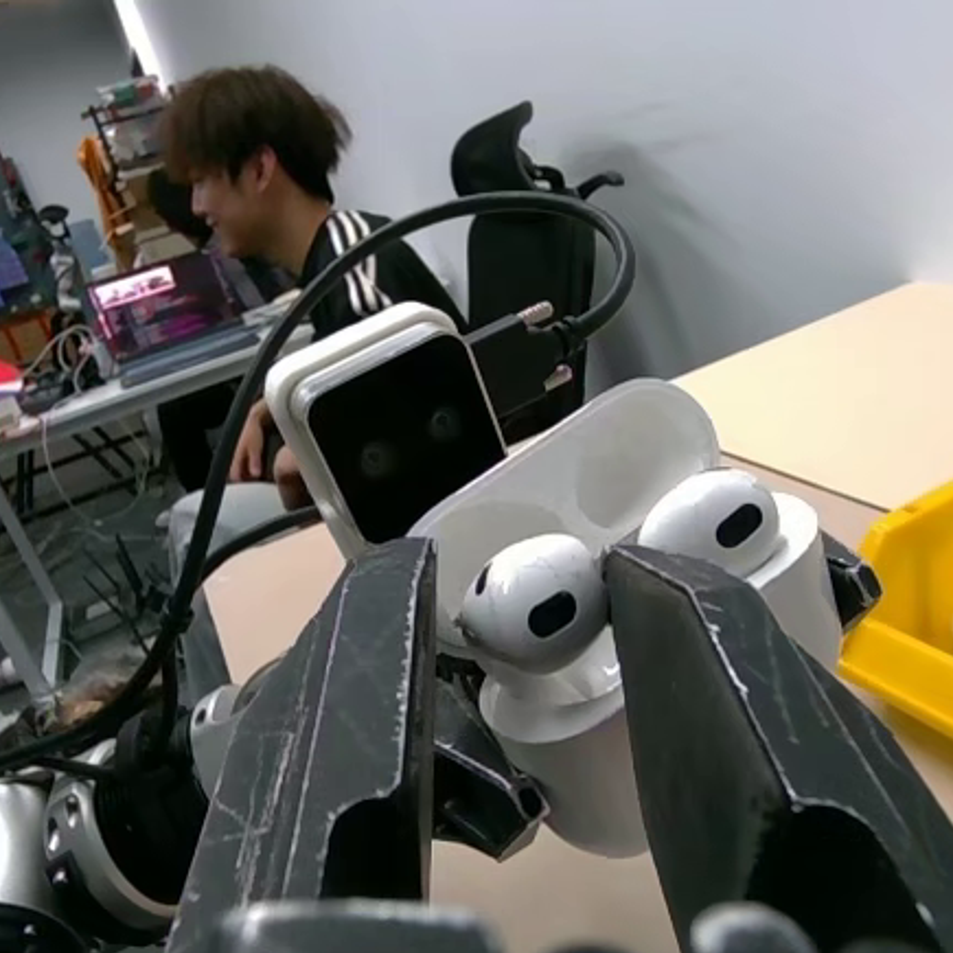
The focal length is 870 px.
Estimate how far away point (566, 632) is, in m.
0.108
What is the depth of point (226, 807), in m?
0.060
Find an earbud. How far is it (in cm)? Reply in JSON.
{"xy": [717, 515], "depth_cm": 12.8}
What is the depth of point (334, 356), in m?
0.197
